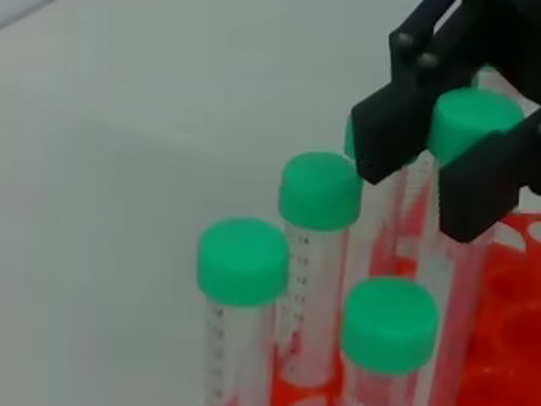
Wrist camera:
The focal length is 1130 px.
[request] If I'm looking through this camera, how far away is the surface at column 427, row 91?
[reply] 0.278 meters
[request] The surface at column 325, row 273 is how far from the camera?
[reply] 0.290 meters
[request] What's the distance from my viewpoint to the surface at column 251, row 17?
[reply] 0.628 meters
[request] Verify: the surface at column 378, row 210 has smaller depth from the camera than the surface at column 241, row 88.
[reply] yes
